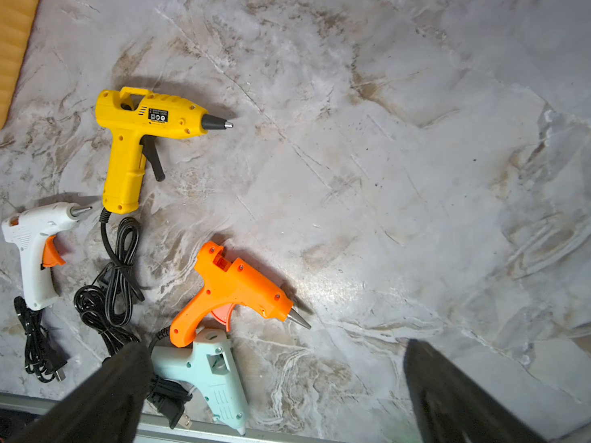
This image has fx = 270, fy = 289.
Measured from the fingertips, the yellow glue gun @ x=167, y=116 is 21 cm away.
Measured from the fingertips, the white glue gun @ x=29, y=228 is 35 cm away.
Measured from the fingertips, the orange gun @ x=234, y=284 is 17 cm away.
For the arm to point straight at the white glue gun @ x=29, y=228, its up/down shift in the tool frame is 7 cm down.
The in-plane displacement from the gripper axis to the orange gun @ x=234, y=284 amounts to 4 cm left and 9 cm down.
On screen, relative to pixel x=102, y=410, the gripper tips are higher.
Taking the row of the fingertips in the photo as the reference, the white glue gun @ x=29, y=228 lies above it.
